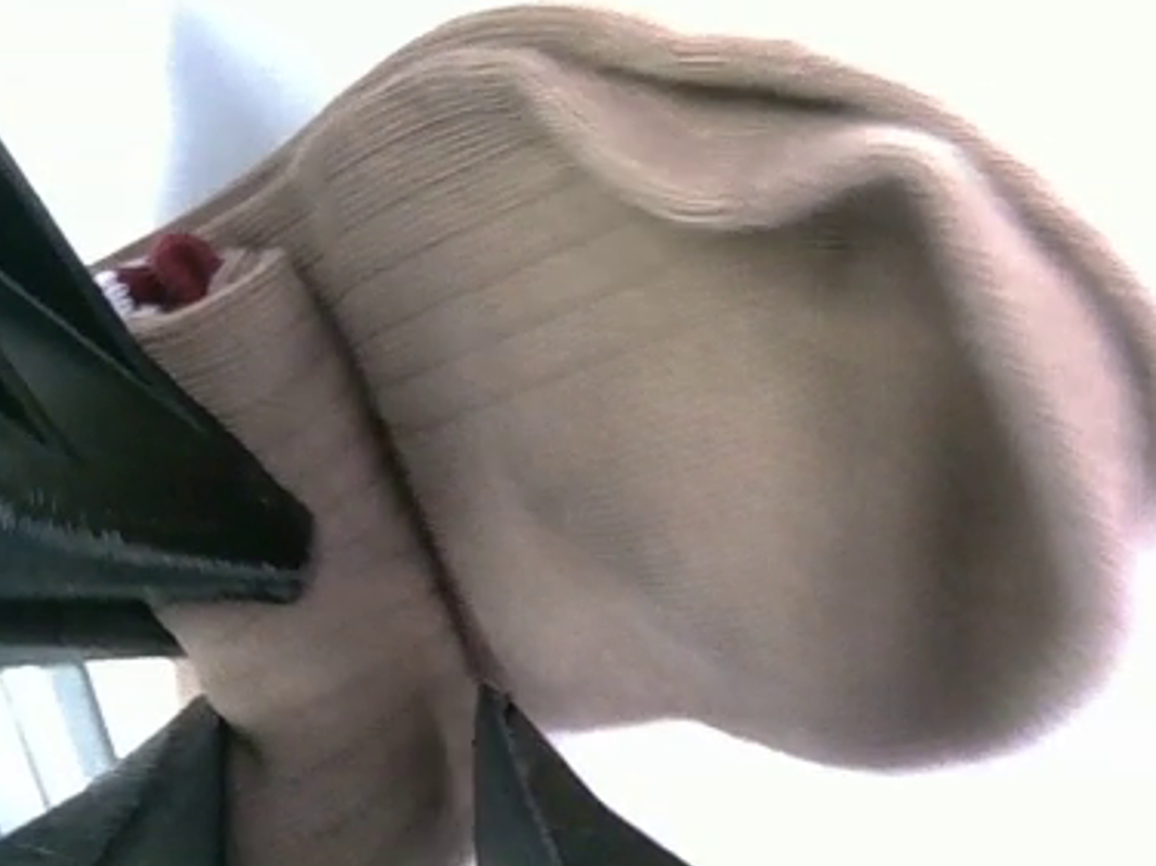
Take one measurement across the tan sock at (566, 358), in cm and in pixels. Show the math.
Actual size ≈ 7.4 cm
Opposite edges: (438, 32), (710, 723)
Apparent size = sqrt((710 - 438)^2 + (723 - 32)^2) = 743 px
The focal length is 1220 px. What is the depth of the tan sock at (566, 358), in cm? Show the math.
Depth = focal length * actual size / apparent size = 1220 * 7.4 / 743 = 12.2 cm
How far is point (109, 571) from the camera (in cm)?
11.2
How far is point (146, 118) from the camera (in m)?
0.158
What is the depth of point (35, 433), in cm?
10.8
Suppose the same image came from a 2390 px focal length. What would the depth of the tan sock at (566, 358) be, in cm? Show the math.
Depth = focal length * actual size / apparent size = 2390 * 7.4 / 743 = 23.8 cm
